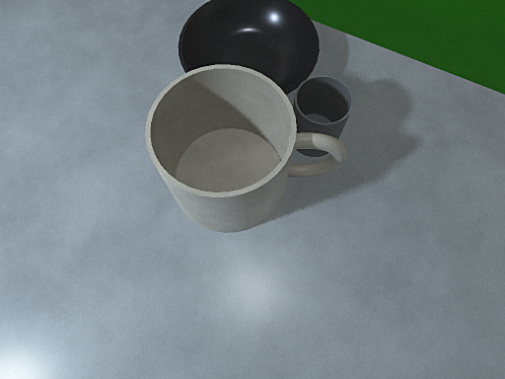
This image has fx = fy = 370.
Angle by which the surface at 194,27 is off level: 57 deg
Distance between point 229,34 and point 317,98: 11.1 centimeters
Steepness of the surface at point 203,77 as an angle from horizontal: 90 deg
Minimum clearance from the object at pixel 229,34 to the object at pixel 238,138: 0.6 centimeters
